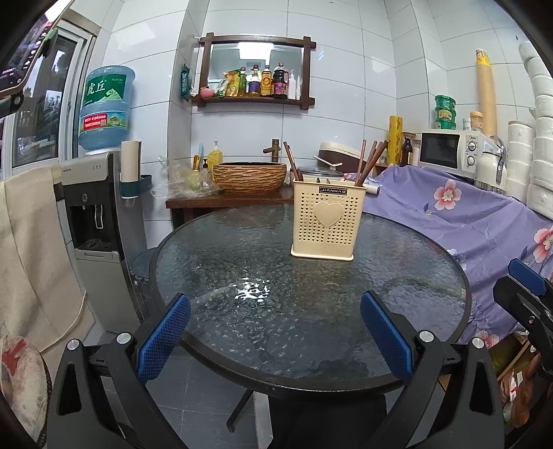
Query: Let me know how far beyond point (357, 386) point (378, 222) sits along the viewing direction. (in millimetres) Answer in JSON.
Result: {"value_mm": 530}
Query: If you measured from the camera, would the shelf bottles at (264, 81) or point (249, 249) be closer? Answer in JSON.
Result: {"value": "point (249, 249)"}
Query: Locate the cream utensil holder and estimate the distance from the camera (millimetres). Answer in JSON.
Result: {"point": [326, 225], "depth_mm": 404}
